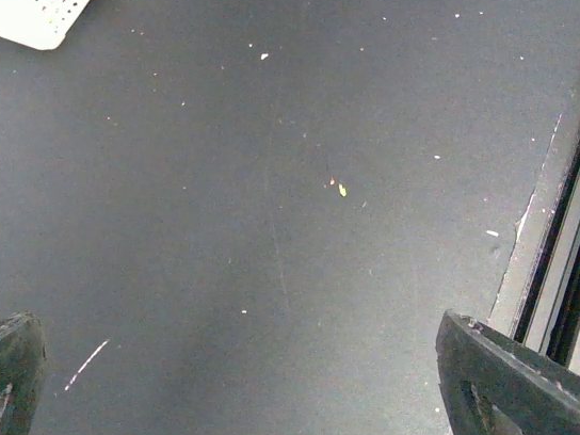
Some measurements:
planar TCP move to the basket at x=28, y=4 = 181mm left, 63mm up
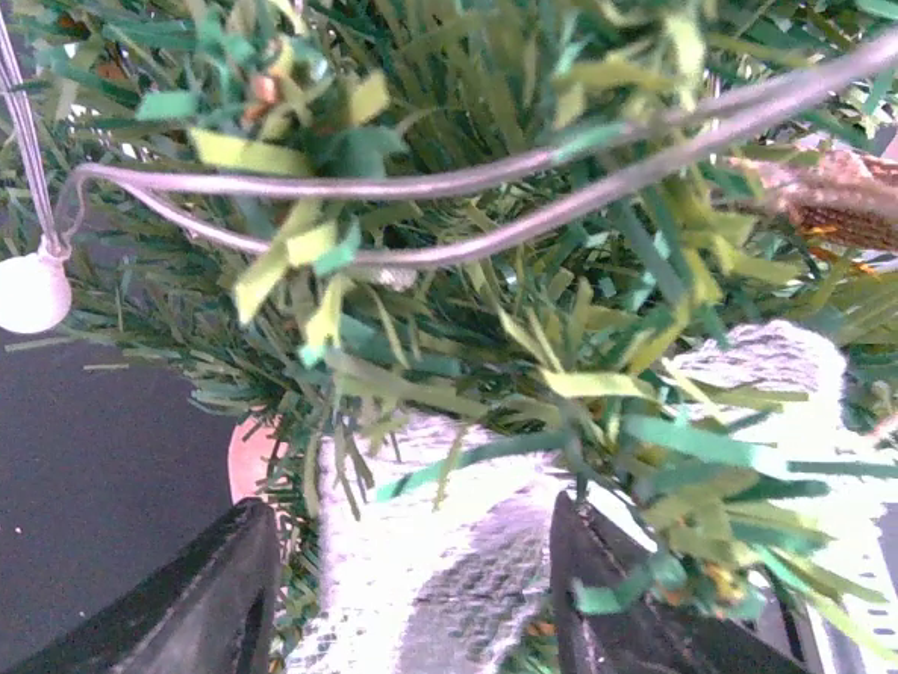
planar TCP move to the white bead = 77mm left, 28mm up
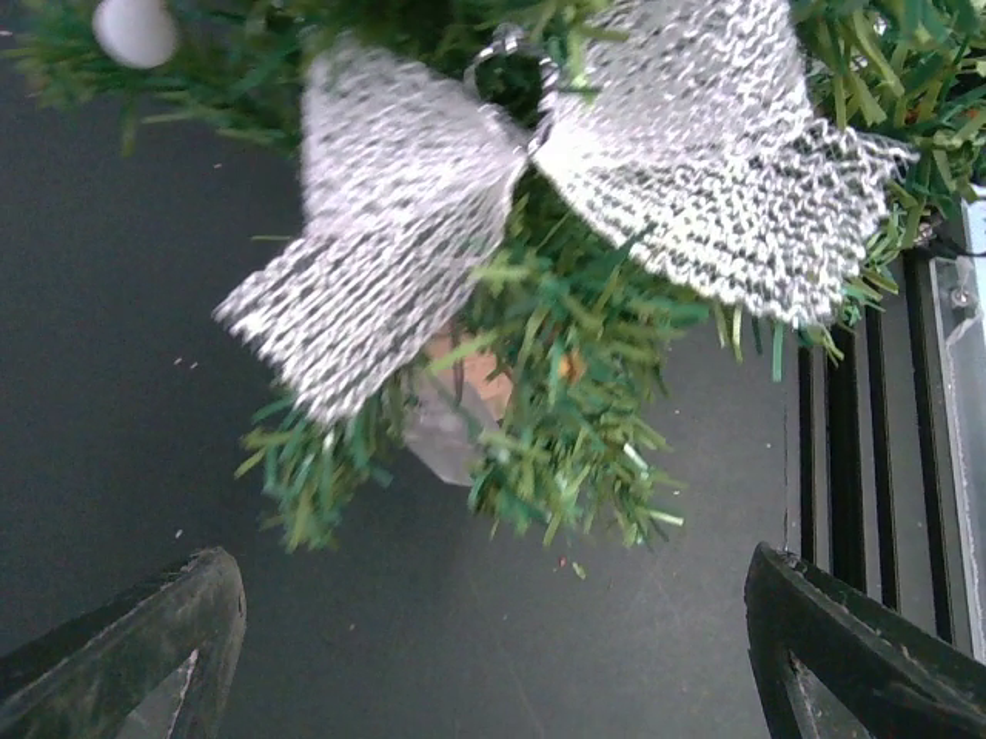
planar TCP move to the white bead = 85mm left, 83mm up
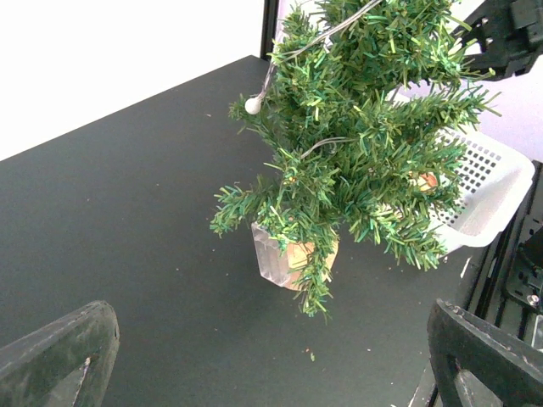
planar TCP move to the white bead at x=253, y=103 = 23mm left, 21mm up
